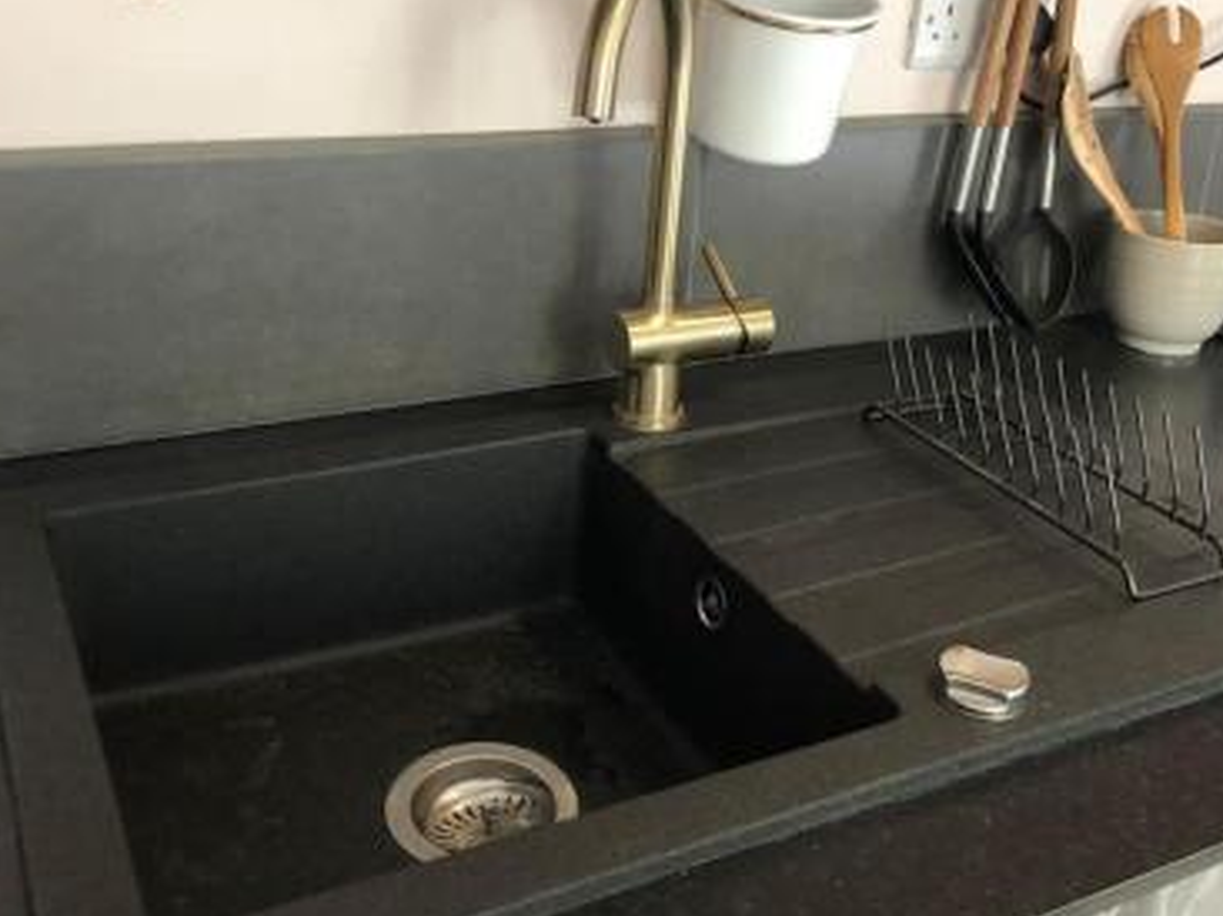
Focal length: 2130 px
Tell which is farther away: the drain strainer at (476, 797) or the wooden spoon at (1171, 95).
The wooden spoon
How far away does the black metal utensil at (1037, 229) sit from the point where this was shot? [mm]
About 1718 millimeters
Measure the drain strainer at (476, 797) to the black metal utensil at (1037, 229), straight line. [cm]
About 67.9 centimeters
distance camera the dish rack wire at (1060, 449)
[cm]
About 149.4 centimeters
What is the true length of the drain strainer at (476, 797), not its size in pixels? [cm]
About 11.7 centimeters
